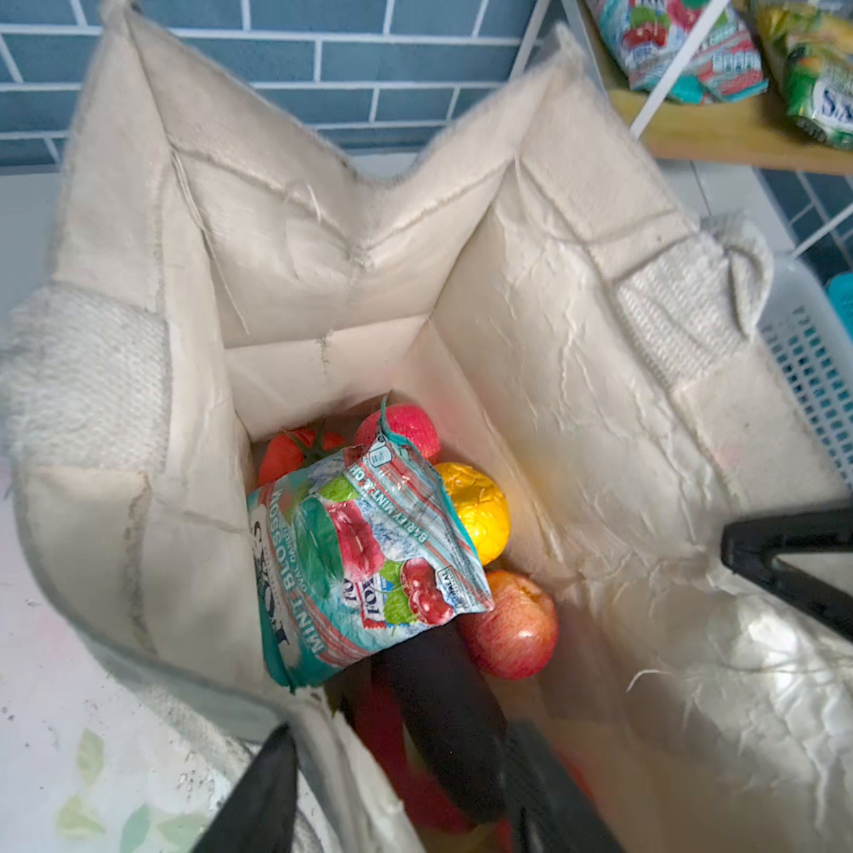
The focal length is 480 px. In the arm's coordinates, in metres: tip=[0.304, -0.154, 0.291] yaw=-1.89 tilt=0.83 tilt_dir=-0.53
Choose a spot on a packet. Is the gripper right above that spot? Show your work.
Packet: at (363, 549)
Where the gripper would land: (310, 674)
Gap right in the picture ~ 0.010 m
Gap up in the picture ~ 0.056 m
Picture right, in the arm's axes = (cos(yaw), sin(yaw)) = (cos(-1.89), sin(-1.89)) = (-0.314, -0.949)
Picture up, in the arm's axes = (-sin(yaw), cos(yaw)) = (0.949, -0.314)
Move = gap right * picture right + gap up * picture up = 0.010 * (-0.314, -0.949) + 0.056 * (0.949, -0.314) = (0.050, -0.027) m
New position = tip + move = (0.304, -0.154) + (0.050, -0.027) = (0.354, -0.181) m
Length of the move = sqrt(0.050**2 + (-0.027)**2) = 0.057 m
Lined up (within 0.02 m)? 0.057 >= 0.02, so no
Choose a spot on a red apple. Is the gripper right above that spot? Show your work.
Red apple: at (510, 635)
Where the gripper would land: (310, 674)
Gap right in the picture ~ 0.097 m
Gap up in the picture ~ 0.022 m
Picture right, in the arm's axes = (cos(yaw), sin(yaw)) = (cos(-1.89), sin(-1.89)) = (-0.314, -0.949)
Picture up, in the arm's axes = (-sin(yaw), cos(yaw)) = (0.949, -0.314)
Move = gap right * picture right + gap up * picture up = 0.097 * (-0.314, -0.949) + 0.022 * (0.949, -0.314) = (-0.010, -0.099) m
New position = tip + move = (0.304, -0.154) + (-0.010, -0.099) = (0.294, -0.253) m
Length of the move = sqrt((-0.010)**2 + (-0.099)**2) = 0.100 m
Lined up (within 0.02 m)? 0.100 >= 0.02, so no
